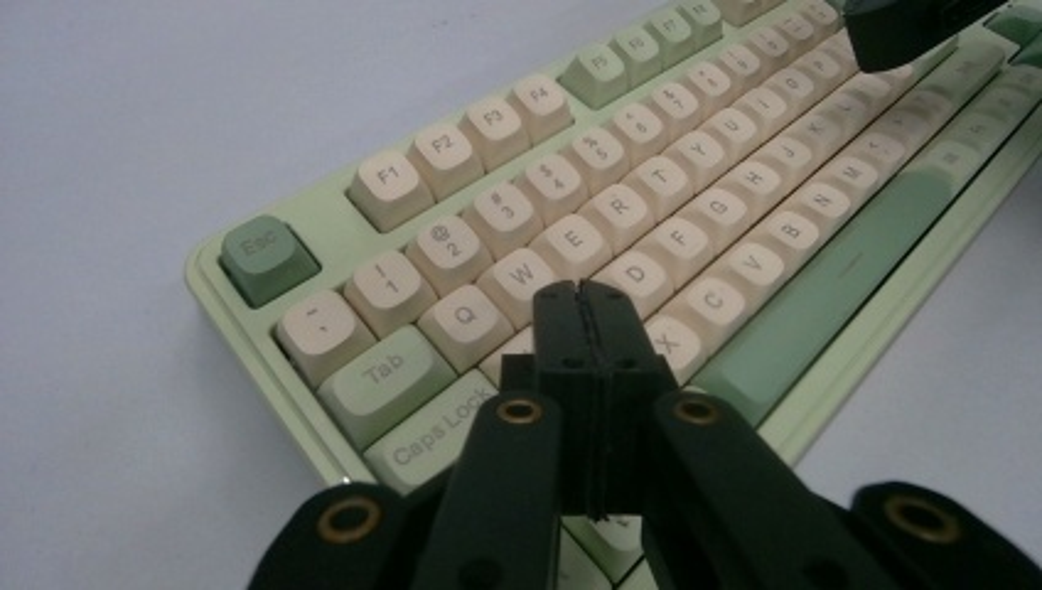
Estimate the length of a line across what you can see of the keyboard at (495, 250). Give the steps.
True size ≈ 24.6 cm
Edges: (187, 276), (990, 209)
Size in pixels = sqrt((990 - 187)^2 + (276 - 209)^2) = 806 px
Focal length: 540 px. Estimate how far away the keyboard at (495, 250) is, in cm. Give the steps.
Depth = focal length * true size / size in pixels = 540 * 24.6 / 806 = 16.5 cm
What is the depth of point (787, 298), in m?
0.143
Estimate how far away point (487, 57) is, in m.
0.244
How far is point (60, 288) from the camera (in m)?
0.166
